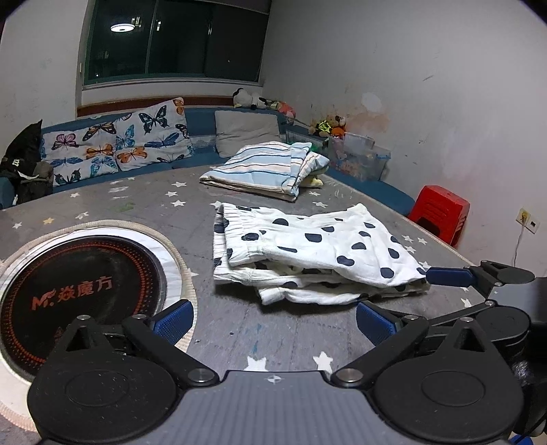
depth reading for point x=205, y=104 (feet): 7
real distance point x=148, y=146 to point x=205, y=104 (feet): 3
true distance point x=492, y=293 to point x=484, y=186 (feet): 5
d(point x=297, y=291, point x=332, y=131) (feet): 7
